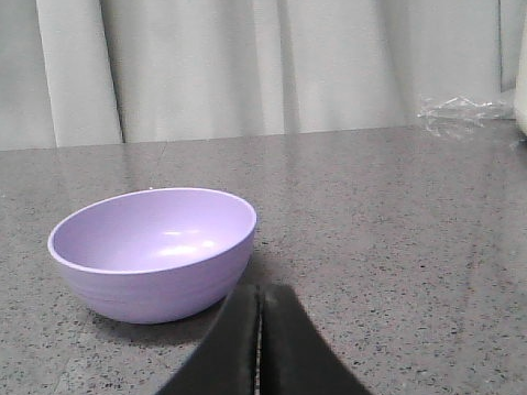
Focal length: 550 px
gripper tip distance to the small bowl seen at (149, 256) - 29.5 cm
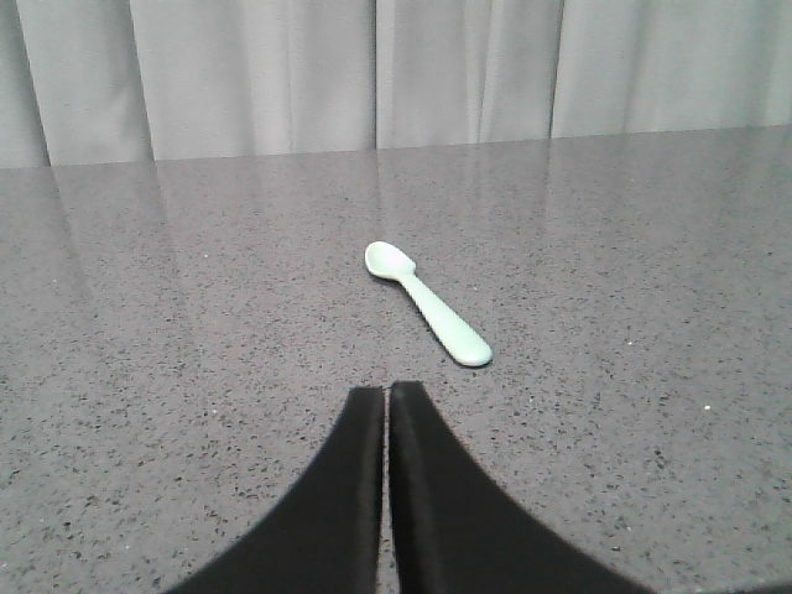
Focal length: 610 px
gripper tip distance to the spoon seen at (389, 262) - 30.8 cm
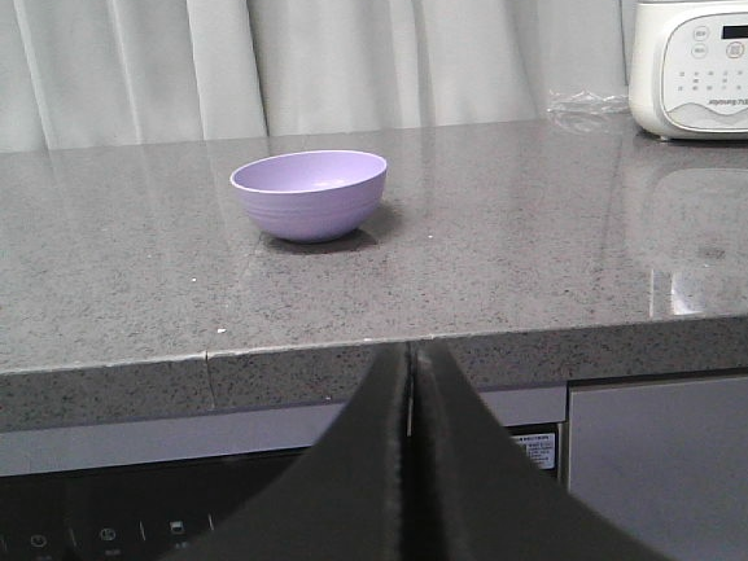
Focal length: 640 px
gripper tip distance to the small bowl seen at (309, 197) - 38.4 cm
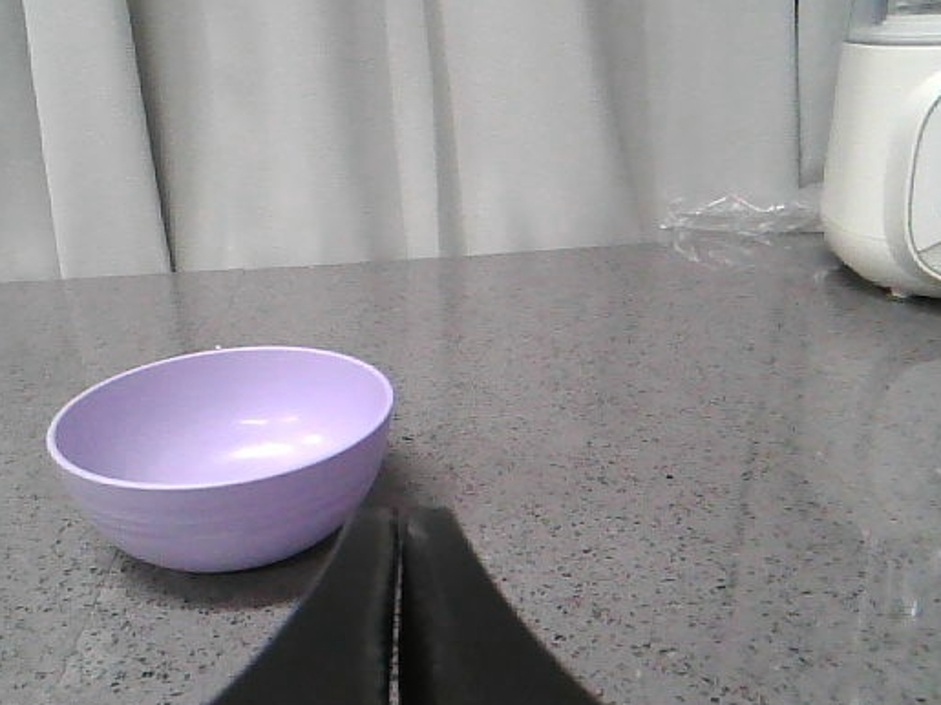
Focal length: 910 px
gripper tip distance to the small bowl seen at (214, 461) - 29.5 cm
